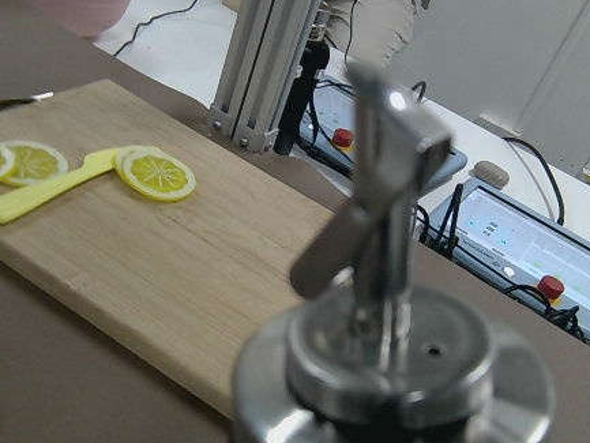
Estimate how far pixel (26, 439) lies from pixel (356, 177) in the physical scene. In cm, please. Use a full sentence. Measured in 3D, the distance from pixel (356, 177) to pixel (26, 439) is 26.1 centimetres.
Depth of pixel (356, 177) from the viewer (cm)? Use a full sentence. The estimated depth of pixel (356, 177) from the camera is 15.3 centimetres.
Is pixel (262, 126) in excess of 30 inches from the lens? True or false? False
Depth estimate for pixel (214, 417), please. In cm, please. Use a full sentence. The distance from the camera to pixel (214, 417) is 37.1 centimetres.
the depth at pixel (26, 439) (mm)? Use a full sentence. The estimated depth of pixel (26, 439) from the camera is 325 millimetres.
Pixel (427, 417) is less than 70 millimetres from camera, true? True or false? False
